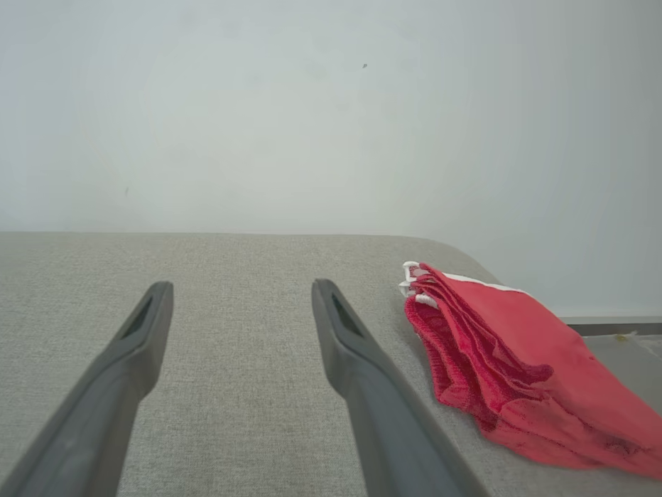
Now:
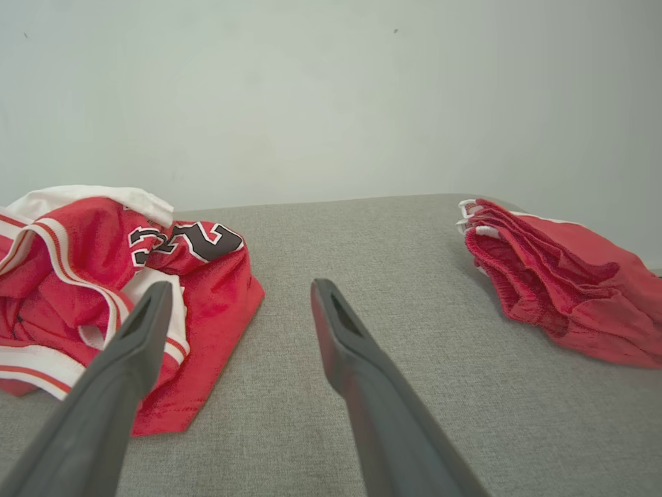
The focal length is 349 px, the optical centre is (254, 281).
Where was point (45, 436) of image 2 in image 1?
on the gripper
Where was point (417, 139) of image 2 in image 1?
[379, 175]
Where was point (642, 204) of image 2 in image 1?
[592, 254]
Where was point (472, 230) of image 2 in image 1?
[412, 297]
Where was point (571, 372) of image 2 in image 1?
[496, 471]
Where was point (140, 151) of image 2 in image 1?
[92, 160]
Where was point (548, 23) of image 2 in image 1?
[515, 72]
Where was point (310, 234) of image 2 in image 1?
[253, 277]
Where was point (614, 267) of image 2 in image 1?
[548, 370]
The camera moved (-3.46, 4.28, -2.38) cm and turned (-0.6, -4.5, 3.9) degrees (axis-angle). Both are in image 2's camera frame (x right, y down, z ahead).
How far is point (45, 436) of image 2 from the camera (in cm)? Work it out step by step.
Same point in image 1: it moves with the camera, so can't triangulate
Estimated depth ≈ 6.2 cm
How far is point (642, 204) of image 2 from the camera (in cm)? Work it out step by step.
Same point in image 1: (592, 254)
Lens distortion: too large to triangulate
Estimated depth ≈ 66.4 cm
